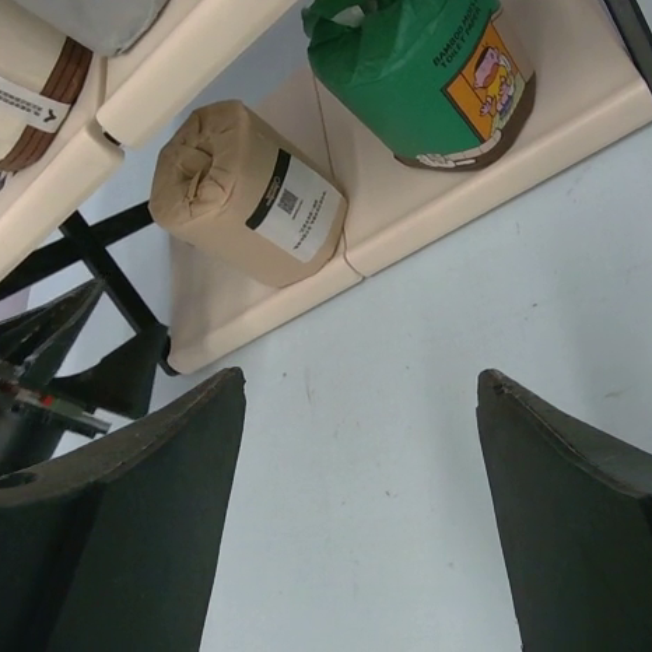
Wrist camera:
Operator: Would the tan-brown roll at (245,190) go between two walls 20cm apart? (yes/no)
Robot: yes
Operator: If I drew a straight line from the green roll at (434,65) to the tan-brown roll at (245,190), how long would it be? Use cm. Digits only.
Robot: 14.5
Operator: How far does the tan-brown roll at (245,190) extend at its longest? Use cm. Digits only.
Robot: 14.5
Operator: I'd like the distance from the camera to the tan-brown roll at (245,190). Use cm. Digits only.
Robot: 36.1
Operator: The green roll at (434,65) is how far from the camera? Use cm. Digits only.
Robot: 29.1
